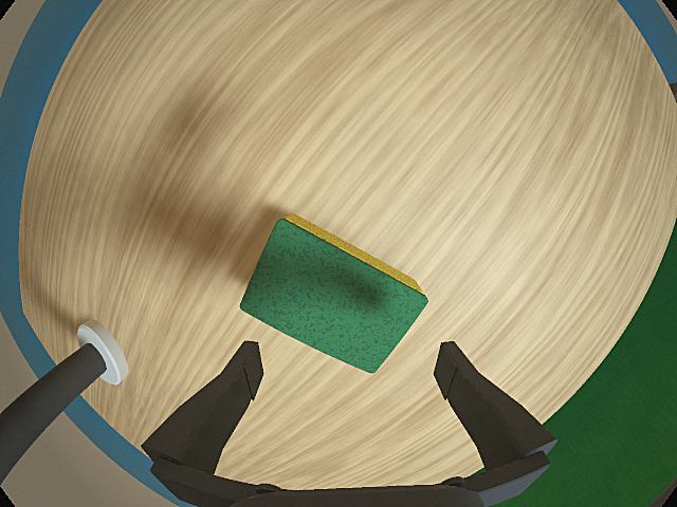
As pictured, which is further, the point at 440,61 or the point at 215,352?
the point at 215,352

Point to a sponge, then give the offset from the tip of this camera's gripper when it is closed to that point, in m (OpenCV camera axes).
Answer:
[331, 295], offset (-0.009, -0.022, 0.042)

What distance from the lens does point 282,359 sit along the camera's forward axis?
196 millimetres

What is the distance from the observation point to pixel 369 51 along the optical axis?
13.7 centimetres

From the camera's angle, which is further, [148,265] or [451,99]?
[148,265]

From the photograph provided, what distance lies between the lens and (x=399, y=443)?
0.721 ft

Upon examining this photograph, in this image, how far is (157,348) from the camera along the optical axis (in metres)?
0.206

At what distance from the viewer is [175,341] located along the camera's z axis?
0.660ft

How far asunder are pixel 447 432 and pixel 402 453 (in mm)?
59

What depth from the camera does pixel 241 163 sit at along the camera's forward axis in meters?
0.160

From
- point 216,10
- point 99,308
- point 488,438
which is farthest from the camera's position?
point 99,308

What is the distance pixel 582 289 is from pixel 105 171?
1.572 feet

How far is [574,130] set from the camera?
0.135 metres

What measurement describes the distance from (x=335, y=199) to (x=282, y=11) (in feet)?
0.521

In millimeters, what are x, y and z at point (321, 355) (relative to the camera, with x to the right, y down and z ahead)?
(-14, 82, 193)

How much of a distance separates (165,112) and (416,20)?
0.207 metres

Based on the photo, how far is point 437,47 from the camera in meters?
0.132

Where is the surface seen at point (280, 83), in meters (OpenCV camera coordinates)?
(-0.040, -0.116, 0.146)
